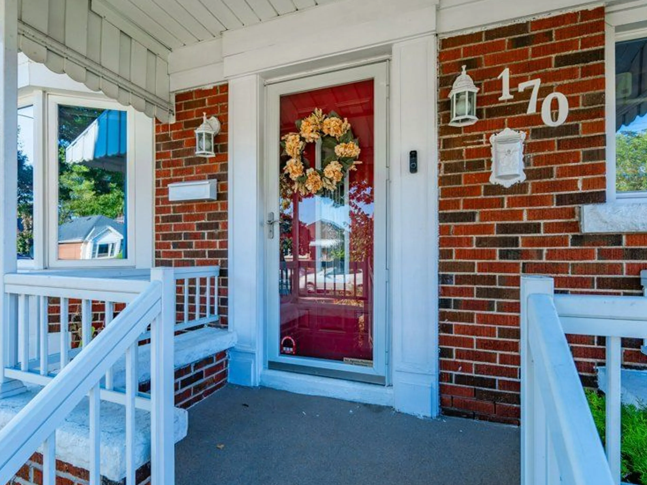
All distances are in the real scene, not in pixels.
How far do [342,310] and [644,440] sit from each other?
5.63 ft

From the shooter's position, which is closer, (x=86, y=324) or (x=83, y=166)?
(x=86, y=324)

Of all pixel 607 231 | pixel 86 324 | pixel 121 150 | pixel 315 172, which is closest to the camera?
pixel 86 324

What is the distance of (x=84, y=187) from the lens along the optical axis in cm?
306

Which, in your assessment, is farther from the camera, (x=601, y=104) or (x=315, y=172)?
(x=315, y=172)

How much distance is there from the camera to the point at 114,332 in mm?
1046

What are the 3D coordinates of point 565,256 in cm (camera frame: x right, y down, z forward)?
(129, 8, 210)

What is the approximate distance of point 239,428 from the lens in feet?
6.68

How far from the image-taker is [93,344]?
3.25 ft

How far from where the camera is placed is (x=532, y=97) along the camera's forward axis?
2181 mm

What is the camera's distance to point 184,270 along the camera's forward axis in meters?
2.43

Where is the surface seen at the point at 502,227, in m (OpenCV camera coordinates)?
(1.01, -0.08, 2.20)

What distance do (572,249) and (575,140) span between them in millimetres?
583

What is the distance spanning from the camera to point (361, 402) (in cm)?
236

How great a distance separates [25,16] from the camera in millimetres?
2029

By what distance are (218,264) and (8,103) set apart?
1.52 metres

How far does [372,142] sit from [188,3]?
1.51 m

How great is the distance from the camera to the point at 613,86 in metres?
2.17

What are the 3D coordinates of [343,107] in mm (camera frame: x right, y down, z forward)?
(134, -928, 2661)

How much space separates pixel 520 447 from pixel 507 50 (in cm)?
212

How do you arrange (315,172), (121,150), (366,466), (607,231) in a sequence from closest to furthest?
(366,466)
(607,231)
(315,172)
(121,150)

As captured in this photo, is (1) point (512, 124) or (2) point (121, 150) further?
(2) point (121, 150)

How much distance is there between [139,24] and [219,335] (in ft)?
7.50
